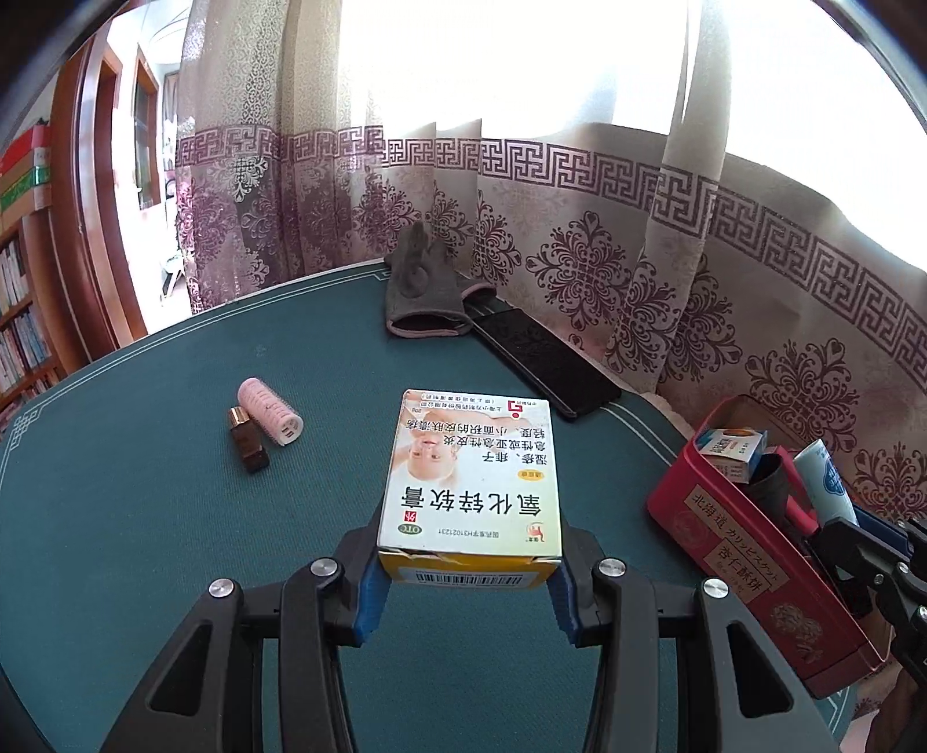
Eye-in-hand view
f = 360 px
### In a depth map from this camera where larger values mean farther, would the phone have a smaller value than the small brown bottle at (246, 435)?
No.

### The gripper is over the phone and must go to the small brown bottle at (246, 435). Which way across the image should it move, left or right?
Left.

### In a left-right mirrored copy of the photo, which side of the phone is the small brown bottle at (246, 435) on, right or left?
Right.

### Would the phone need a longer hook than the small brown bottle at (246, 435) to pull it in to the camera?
Yes.

